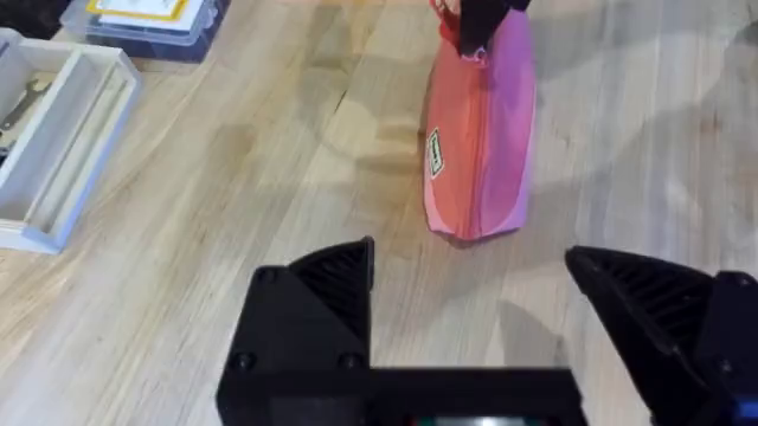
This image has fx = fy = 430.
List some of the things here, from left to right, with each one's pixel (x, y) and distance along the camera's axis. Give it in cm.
- white wooden tray: [59, 146]; 36.8 cm
- clear plastic box: [191, 44]; 41.1 cm

